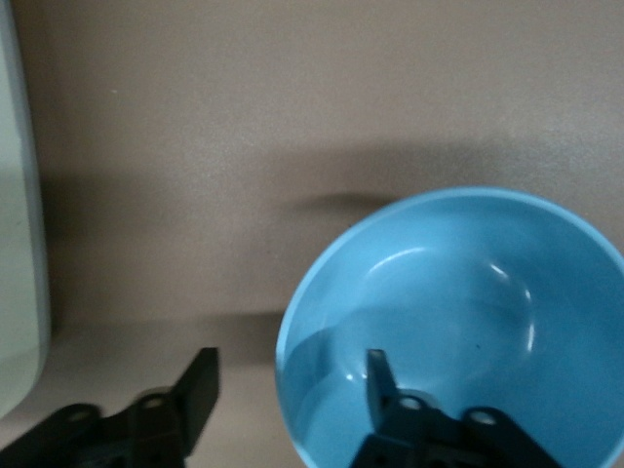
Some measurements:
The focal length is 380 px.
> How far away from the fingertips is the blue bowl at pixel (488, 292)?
3.9 inches, roughly.
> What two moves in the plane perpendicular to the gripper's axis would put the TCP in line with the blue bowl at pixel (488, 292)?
Move 3.6 inches to the right and 1.4 inches up.
